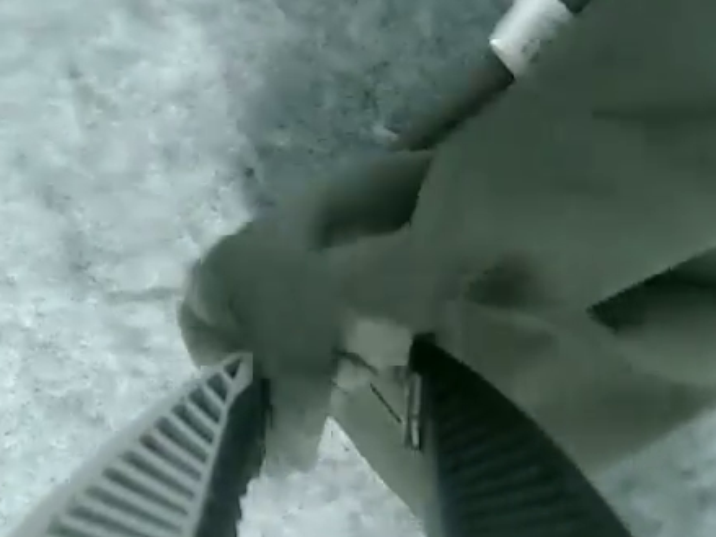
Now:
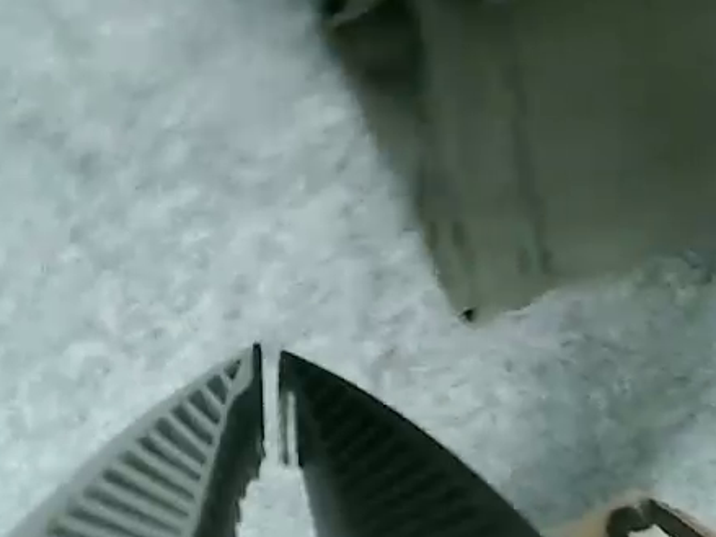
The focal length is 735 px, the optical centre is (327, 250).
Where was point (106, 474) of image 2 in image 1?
on the gripper
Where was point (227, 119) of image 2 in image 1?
hidden
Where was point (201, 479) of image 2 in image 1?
on the gripper
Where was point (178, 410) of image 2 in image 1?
on the gripper
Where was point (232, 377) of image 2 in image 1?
on the gripper
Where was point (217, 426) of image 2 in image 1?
on the gripper
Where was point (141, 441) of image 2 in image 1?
on the gripper
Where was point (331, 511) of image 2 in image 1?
on the gripper
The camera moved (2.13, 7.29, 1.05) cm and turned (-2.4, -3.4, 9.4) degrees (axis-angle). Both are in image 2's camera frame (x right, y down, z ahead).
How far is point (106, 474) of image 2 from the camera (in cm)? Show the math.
Match in image 1: it moves with the camera, so can't triangulate
Estimated depth ≈ 9.6 cm
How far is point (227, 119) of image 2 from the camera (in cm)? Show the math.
Match in image 1: hidden, so can't triangulate
Estimated depth ≈ 18.3 cm
